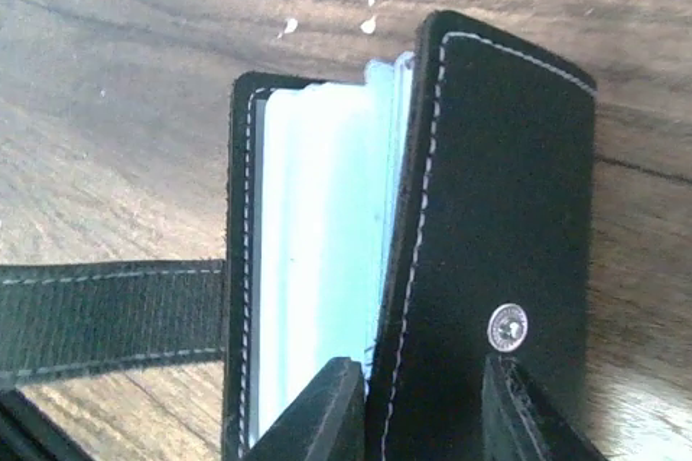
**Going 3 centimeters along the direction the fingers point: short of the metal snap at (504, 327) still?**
No.

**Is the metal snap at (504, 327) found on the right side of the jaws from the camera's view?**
Yes.

